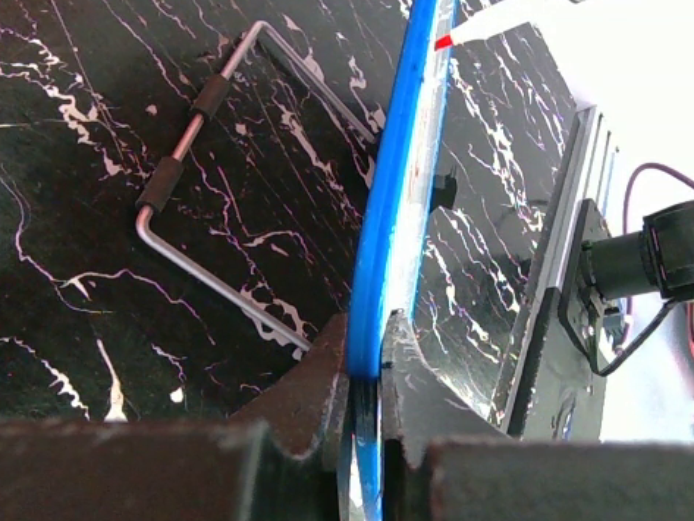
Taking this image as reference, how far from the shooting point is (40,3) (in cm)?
23.2

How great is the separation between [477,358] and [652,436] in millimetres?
365

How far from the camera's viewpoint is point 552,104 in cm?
65.5

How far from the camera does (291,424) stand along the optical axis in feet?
0.271

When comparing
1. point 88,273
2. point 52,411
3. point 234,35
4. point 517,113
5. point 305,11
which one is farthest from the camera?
point 517,113

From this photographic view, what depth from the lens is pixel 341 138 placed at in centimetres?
35.0

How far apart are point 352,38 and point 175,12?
0.460ft

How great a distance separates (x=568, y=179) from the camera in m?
0.626

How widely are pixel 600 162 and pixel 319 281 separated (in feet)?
1.771

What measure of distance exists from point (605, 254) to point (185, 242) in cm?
43.7

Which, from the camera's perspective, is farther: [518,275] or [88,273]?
[518,275]

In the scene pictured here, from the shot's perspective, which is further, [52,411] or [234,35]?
[234,35]

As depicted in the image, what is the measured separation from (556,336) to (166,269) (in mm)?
360

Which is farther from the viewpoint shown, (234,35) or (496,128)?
(496,128)

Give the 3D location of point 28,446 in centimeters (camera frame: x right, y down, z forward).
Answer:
(-1.9, 1.1, 3.4)

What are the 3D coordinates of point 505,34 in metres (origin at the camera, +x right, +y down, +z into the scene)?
(0.167, -0.239, 0.594)

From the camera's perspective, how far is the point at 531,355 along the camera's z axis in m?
0.458

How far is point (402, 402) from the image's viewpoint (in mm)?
91

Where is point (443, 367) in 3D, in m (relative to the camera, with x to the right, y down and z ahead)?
(0.064, 0.071, 0.376)

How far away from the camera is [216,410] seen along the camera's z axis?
0.808 ft

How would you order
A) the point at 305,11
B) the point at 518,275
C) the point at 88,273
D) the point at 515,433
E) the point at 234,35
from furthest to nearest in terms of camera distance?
1. the point at 518,275
2. the point at 515,433
3. the point at 305,11
4. the point at 234,35
5. the point at 88,273

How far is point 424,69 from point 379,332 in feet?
0.188

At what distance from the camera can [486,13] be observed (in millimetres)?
170
